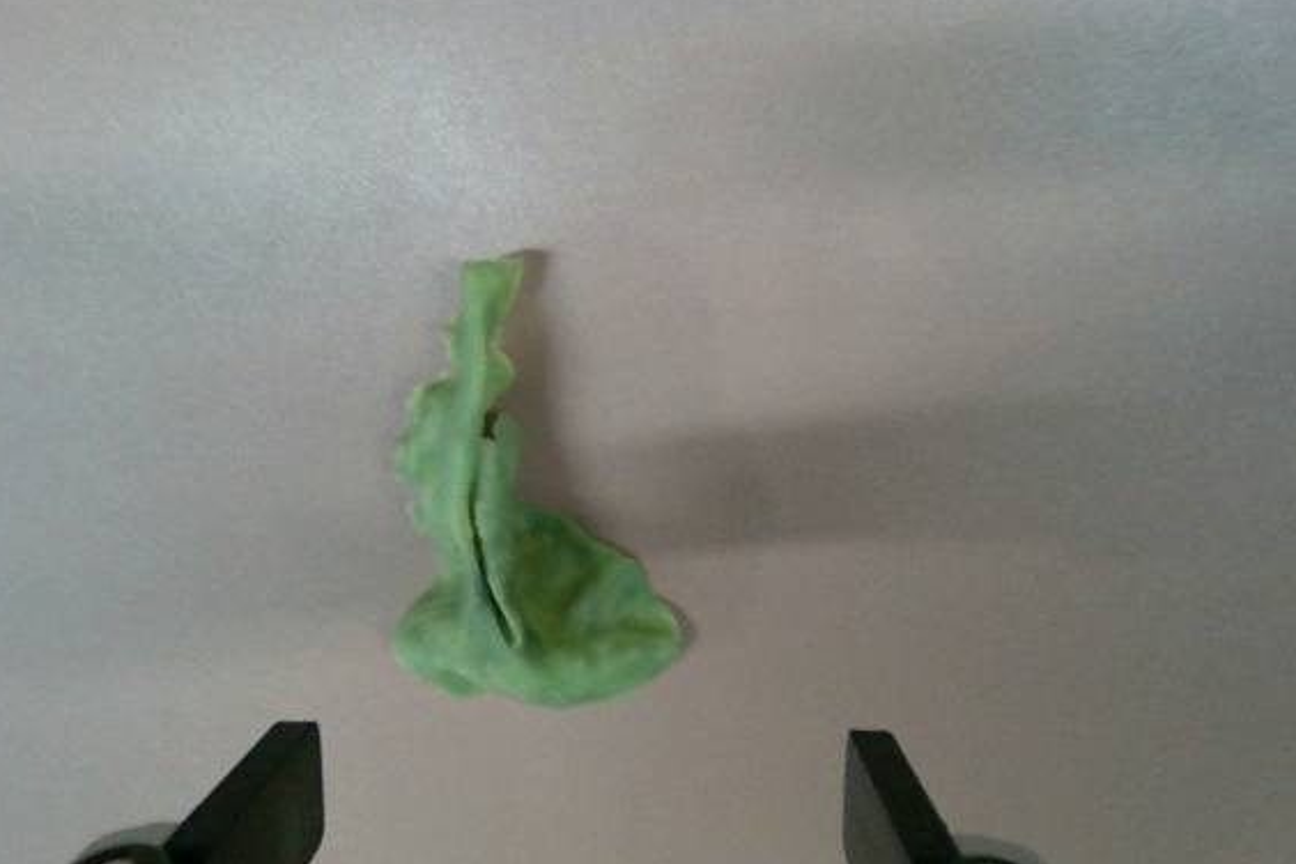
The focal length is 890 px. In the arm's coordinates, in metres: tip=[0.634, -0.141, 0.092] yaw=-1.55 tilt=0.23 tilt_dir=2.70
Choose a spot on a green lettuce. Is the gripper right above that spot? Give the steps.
Green lettuce: pixel (513, 577)
Spot straight below the gripper: (639, 556)
Offset right in the picture: about -0.031 m
Offset up in the picture: about 0.005 m (as if seen from straight overhead; perspective puts the point's pixel below the landing spot)
Picture right, in the arm's axes = (cos(yaw), sin(yaw)) = (cos(-1.55), sin(-1.55)) = (0.021, -1.000)
Picture up, in the arm's axes = (-sin(yaw), cos(yaw)) = (1.000, 0.021)
Move = offset right * picture right + offset up * picture up = -0.031 * (0.021, -1.000) + 0.005 * (1.000, 0.021) = (0.004, 0.031) m
Goal = tip + move = (0.634, -0.141) + (0.004, 0.031) = (0.638, -0.110) m
Length of the move = sqrt(0.004^2 + 0.031^2) = 0.031 m
Lined up (within 0.02 m)? 0.031 >= 0.02, so no
